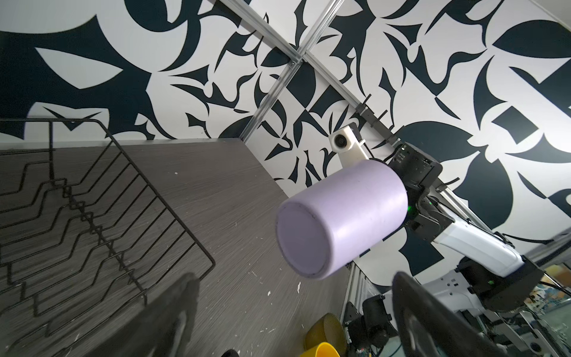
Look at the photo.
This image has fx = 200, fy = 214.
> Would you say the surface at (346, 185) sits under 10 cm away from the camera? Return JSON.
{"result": false}
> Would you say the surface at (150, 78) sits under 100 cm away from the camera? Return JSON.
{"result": true}
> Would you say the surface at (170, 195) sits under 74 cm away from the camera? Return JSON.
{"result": true}
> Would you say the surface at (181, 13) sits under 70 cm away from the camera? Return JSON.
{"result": true}
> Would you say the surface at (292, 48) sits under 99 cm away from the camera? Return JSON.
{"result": true}
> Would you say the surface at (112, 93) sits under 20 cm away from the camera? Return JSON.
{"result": false}
